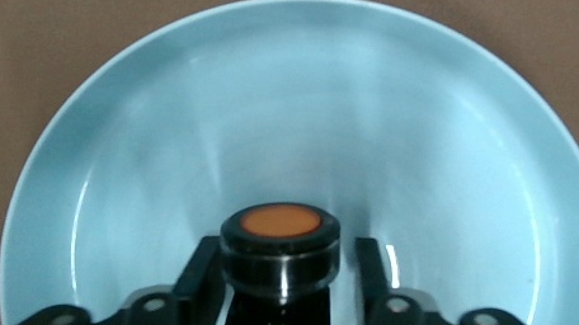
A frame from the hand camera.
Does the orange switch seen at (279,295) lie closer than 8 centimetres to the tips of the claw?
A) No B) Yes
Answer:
B
